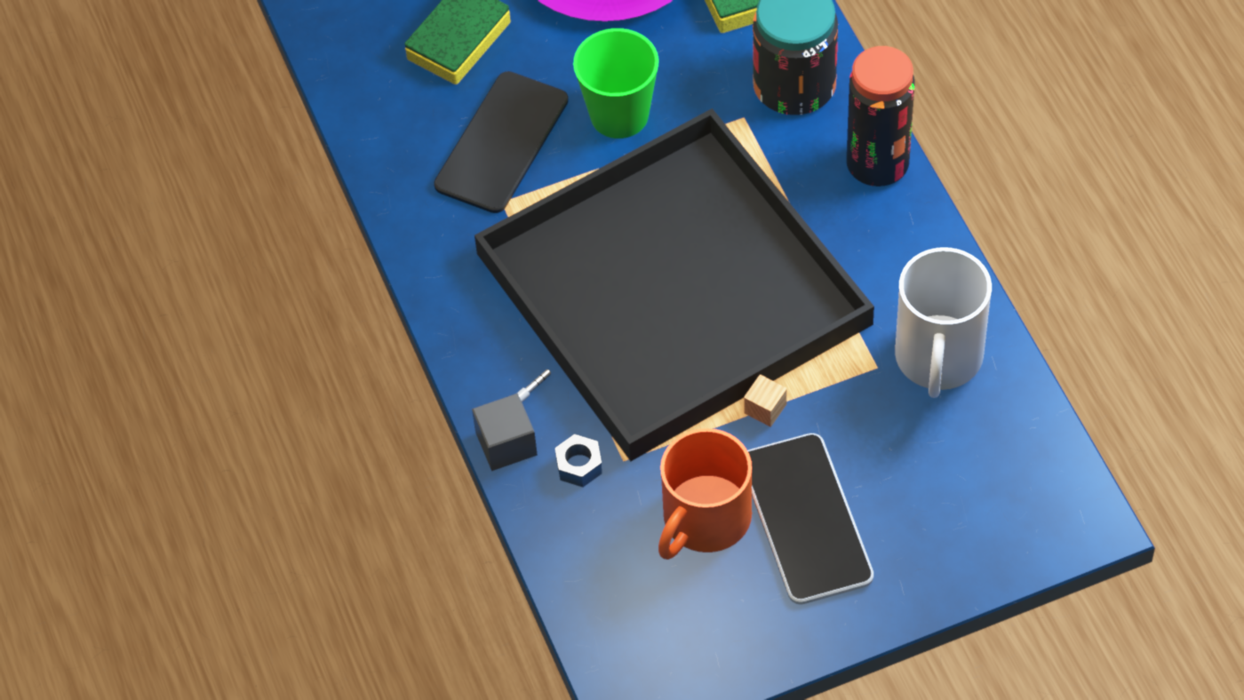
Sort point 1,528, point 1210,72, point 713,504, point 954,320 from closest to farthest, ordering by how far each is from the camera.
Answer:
point 713,504
point 954,320
point 1,528
point 1210,72

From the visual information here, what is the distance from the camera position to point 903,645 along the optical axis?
267.0cm

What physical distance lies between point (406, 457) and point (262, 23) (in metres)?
0.707

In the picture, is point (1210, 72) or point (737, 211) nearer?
point (737, 211)

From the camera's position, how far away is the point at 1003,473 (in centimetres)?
275.7

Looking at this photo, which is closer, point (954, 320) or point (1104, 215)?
point (954, 320)

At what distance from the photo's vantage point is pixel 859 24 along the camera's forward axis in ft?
13.251

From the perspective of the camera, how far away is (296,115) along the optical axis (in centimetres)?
399.5

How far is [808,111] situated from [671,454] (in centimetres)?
44.3

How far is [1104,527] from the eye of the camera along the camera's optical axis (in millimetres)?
2724

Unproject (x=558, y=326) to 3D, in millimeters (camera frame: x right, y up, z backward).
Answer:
(-59, 22, -2856)

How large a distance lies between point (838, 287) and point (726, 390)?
16.6 cm

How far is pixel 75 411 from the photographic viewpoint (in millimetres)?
3765

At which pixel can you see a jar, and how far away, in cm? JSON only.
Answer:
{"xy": [794, 54], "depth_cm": 289.6}

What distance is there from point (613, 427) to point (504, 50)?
46.4 cm

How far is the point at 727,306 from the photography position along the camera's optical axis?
2.860 m

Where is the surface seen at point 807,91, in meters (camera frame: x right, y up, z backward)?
(0.178, 0.247, -2.943)

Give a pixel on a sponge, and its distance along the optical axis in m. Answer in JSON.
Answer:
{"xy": [457, 36], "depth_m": 3.014}

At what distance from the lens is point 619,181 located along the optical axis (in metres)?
2.942
